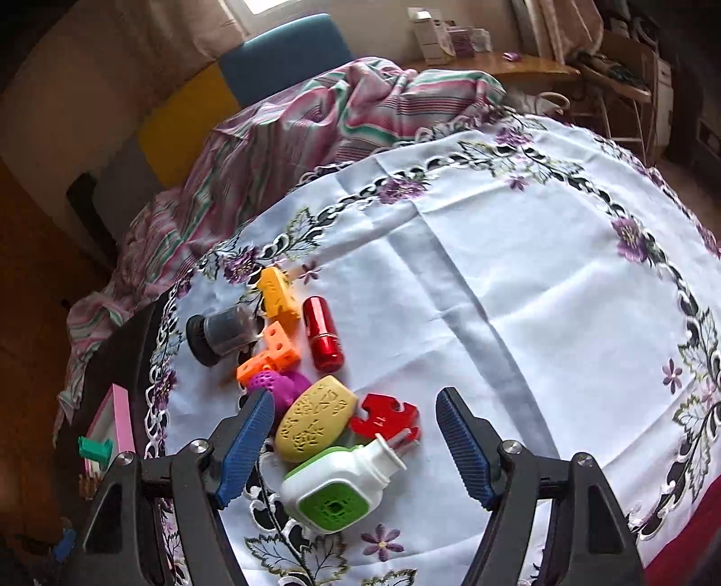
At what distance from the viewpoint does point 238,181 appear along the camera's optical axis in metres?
0.504

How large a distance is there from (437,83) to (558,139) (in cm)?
21.7

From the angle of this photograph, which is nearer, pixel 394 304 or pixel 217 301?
pixel 394 304

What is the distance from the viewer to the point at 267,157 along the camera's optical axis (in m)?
0.449

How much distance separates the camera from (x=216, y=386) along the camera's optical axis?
26.7 centimetres

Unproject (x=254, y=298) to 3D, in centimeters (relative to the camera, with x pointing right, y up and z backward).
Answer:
(-11.8, 2.0, -31.5)

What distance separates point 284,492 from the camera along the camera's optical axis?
5.47 inches

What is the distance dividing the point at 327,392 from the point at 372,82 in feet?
1.563

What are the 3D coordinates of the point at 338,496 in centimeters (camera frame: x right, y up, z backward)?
(-0.9, -10.5, -13.5)

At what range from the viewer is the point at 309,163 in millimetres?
420

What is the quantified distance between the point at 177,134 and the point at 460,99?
2.714 ft

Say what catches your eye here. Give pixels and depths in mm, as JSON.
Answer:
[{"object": "red cylinder", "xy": [322, 334], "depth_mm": 226}, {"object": "flowered cloth", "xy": [518, 271], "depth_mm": 207}]

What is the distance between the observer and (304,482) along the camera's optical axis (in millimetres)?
138

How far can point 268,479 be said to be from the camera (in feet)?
0.634

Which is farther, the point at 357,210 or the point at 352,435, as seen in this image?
the point at 357,210

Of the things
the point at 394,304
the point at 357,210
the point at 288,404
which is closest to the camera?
the point at 288,404

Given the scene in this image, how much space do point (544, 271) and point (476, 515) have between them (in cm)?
19.9

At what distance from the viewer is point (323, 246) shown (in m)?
0.309
